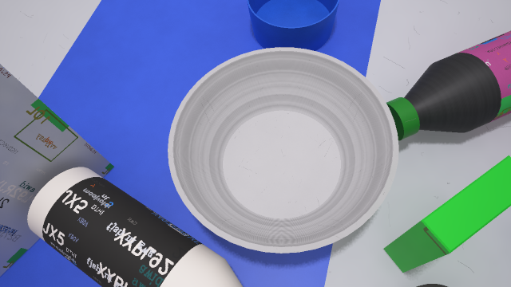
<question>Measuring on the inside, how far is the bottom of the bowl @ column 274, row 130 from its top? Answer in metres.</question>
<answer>roughly 0.043 m</answer>
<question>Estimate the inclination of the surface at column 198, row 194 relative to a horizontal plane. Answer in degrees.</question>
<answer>roughly 58°</answer>
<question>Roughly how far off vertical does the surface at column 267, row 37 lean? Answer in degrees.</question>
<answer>roughly 4°</answer>
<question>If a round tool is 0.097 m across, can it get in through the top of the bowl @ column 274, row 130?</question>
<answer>yes</answer>
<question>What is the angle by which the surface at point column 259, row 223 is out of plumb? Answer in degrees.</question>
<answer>roughly 36°</answer>
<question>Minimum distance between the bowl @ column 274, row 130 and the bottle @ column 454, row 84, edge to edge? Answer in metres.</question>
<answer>roughly 0.009 m</answer>
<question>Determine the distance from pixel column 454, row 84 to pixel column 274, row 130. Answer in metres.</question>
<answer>roughly 0.135 m</answer>
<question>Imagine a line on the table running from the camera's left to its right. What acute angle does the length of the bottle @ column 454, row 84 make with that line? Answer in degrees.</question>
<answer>roughly 23°</answer>
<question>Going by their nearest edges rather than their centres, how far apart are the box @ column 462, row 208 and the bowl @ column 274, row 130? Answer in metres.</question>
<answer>roughly 0.020 m</answer>
